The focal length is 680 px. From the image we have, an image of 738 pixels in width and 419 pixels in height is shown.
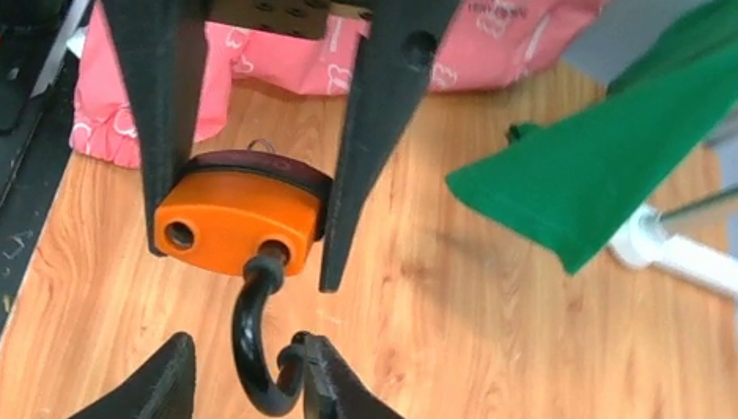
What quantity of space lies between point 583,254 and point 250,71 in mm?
260

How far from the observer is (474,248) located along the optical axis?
612 millimetres

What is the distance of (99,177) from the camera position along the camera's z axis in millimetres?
443

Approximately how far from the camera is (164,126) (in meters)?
0.175

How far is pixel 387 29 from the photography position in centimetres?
15.8

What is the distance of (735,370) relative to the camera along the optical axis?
755 millimetres

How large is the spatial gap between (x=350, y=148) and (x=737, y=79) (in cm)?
26.6

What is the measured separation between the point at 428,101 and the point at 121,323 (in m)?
0.362

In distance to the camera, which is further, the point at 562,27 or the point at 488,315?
the point at 562,27

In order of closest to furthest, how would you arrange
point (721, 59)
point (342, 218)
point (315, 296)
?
point (342, 218)
point (721, 59)
point (315, 296)

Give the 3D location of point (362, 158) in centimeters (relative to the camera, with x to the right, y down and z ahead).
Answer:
(-0.2, -1.3, 17.8)

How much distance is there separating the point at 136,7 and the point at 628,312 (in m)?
0.637

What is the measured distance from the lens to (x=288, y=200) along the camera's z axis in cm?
18.3

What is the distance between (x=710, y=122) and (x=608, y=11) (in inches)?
17.76

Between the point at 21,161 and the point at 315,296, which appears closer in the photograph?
the point at 21,161

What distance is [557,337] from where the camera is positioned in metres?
0.627

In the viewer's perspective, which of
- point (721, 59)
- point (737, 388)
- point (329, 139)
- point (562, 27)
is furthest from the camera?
point (737, 388)

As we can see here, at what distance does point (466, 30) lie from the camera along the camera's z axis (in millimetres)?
609

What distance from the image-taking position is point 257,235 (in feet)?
0.569

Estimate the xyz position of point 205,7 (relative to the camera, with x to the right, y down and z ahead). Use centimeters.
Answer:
(-5.0, -6.1, 20.6)

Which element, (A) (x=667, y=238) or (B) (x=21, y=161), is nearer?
(B) (x=21, y=161)

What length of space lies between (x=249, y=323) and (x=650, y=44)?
2.522 ft

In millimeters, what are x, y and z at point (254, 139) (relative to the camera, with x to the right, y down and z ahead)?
(-91, -54, 526)
